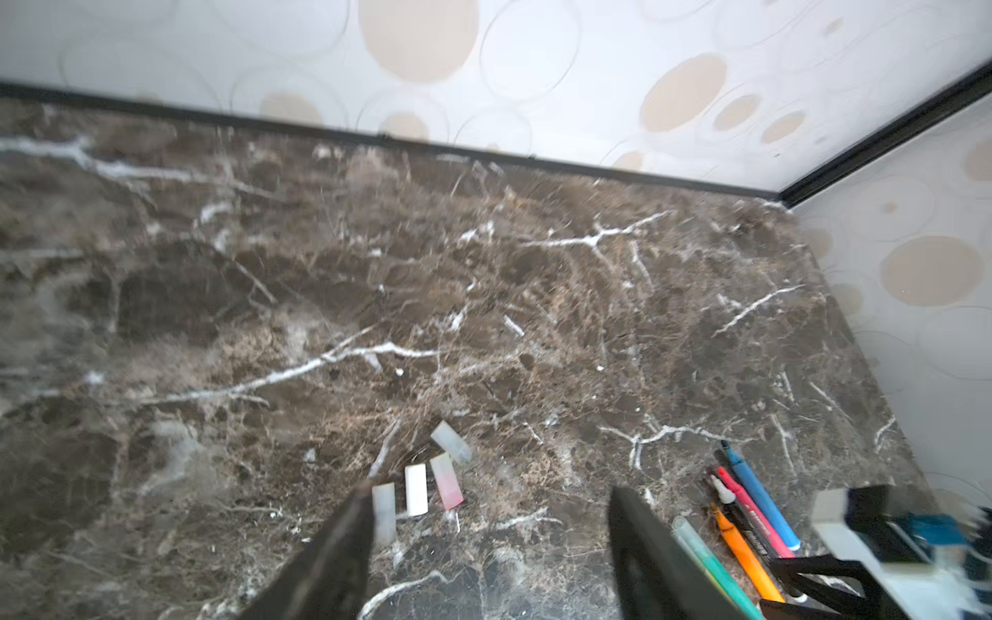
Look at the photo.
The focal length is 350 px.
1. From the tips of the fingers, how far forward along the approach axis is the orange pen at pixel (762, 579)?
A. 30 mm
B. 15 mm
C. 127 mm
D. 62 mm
C.
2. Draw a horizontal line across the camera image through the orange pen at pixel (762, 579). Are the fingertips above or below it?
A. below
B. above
B.
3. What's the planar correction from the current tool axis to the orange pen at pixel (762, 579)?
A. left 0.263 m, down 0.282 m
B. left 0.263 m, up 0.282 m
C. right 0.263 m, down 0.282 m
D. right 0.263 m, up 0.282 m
C.
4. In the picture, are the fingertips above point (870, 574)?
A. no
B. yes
B.
